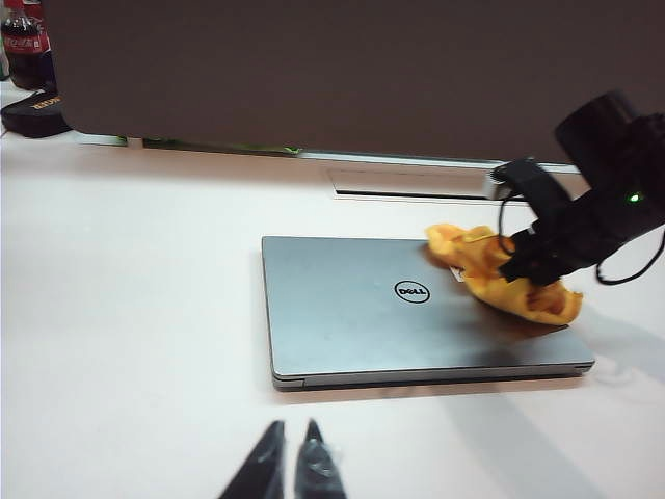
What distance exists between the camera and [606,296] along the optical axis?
24.21 inches

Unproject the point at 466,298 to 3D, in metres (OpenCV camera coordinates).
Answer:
(0.140, 0.054, 0.530)

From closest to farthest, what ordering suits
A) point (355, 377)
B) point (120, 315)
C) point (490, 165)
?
point (355, 377) → point (120, 315) → point (490, 165)

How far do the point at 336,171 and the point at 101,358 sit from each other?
20.21 inches

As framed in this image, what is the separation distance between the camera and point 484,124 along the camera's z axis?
86.4cm

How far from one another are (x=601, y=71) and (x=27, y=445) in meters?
0.964

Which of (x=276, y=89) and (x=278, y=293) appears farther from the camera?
(x=276, y=89)

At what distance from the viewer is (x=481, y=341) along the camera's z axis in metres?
0.473

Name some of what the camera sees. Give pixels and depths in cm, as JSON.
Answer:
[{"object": "lid", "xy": [353, 301], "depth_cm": 49.6}]

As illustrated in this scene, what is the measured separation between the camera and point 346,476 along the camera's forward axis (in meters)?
0.355

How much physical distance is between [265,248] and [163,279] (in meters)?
0.117

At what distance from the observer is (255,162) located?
807 millimetres

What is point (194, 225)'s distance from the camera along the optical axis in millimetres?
618

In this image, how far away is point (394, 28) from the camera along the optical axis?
73.7 cm

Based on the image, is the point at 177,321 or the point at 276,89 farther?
the point at 276,89

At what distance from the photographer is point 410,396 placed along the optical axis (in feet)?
1.403

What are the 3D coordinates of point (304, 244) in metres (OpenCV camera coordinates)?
(-0.045, -0.007, 0.575)

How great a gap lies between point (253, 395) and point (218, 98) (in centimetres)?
52.3
